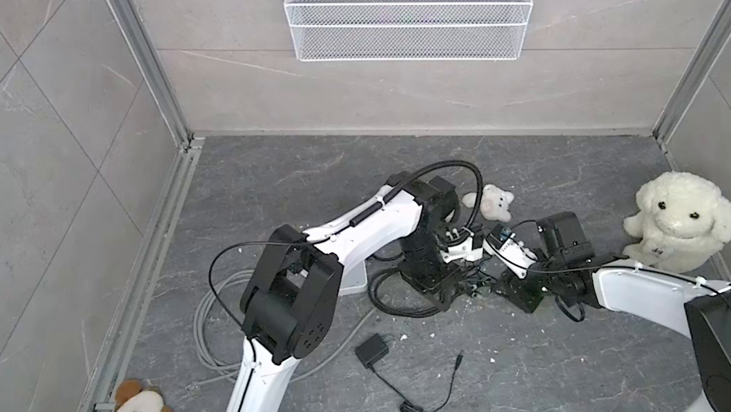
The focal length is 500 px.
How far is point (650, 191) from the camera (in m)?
0.906
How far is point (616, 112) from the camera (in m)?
1.239
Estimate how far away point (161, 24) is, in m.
1.042
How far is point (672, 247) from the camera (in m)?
0.933
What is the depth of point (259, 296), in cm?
57.4
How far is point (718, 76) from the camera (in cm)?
108.9
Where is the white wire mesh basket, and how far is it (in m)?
(406, 20), 0.963 m
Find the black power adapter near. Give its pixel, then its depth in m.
(372, 348), 0.875 m
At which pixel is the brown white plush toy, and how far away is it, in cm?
(139, 410), 79.9 cm
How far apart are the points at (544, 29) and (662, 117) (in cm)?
41.7
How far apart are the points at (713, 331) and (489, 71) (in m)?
0.761
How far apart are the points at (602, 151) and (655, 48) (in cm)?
25.7
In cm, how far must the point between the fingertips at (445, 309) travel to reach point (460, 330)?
6.8
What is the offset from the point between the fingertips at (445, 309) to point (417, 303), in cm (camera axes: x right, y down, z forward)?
-4.6, 0.7, 6.8
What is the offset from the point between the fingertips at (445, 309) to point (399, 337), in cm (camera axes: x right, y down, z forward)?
-8.1, 5.8, 2.7
